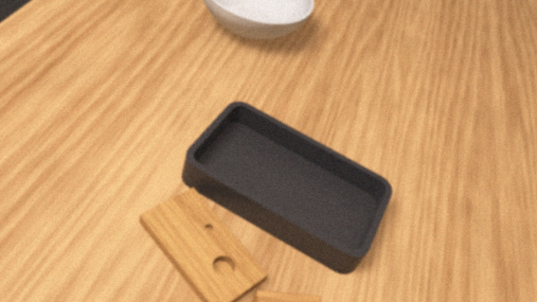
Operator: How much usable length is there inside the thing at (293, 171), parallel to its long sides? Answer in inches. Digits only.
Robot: 5.8
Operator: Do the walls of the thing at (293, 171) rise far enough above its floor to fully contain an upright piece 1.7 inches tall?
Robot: no
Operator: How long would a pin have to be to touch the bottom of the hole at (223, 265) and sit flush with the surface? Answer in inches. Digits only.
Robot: 0.3
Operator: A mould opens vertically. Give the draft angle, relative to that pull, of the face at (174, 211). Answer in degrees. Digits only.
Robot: 90
